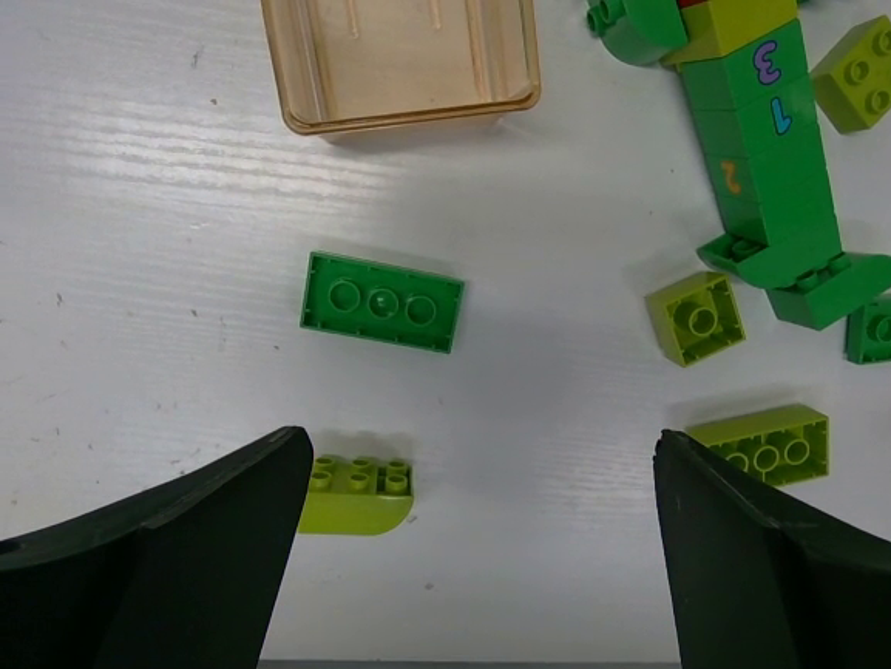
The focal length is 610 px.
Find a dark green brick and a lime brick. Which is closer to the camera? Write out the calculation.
Dark green brick: at (726, 84), depth ≈ 22.0 cm
Lime brick: at (870, 70), depth ≈ 24.8 cm
Compare the depths: 22.0 < 24.8
Closer to the camera: dark green brick
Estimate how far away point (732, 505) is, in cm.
9.3
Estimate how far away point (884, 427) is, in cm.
32.0
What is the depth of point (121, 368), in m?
0.255
